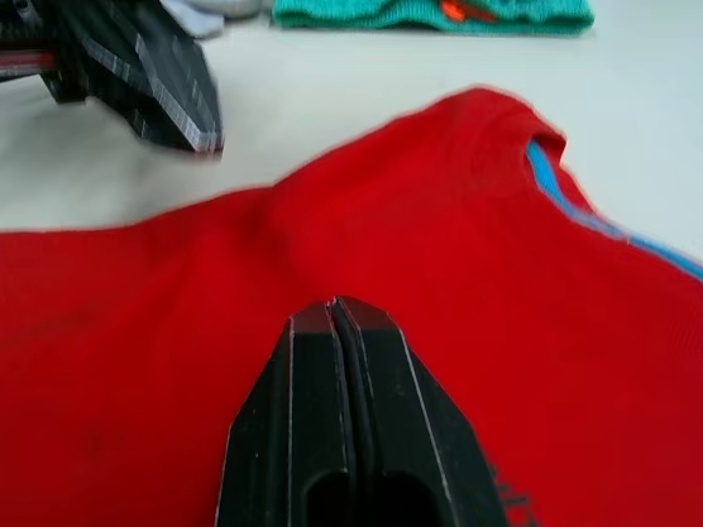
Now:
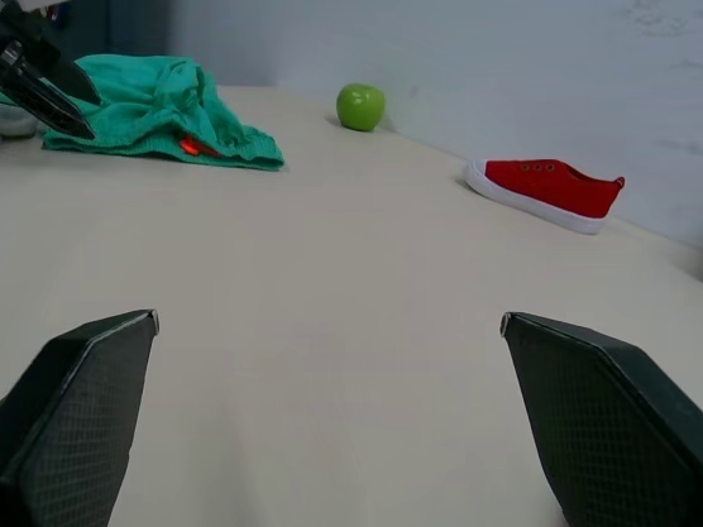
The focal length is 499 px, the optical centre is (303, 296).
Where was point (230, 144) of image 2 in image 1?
[510, 2]
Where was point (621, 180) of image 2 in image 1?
out of view
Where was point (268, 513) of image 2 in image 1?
out of view
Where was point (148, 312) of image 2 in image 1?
on the gripper
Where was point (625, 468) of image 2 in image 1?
on the gripper
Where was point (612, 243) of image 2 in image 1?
out of view
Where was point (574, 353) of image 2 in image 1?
on the gripper
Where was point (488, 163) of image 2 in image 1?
out of view
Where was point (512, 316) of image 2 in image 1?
on the gripper
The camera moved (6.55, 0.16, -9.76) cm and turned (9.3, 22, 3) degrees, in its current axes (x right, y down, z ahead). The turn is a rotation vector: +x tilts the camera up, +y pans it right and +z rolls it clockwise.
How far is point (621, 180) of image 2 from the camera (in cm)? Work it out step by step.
In image 1: out of view, so can't triangulate
Estimated depth ≈ 53.8 cm
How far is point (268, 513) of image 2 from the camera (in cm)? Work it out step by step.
In image 1: out of view, so can't triangulate
Estimated depth ≈ 17.3 cm
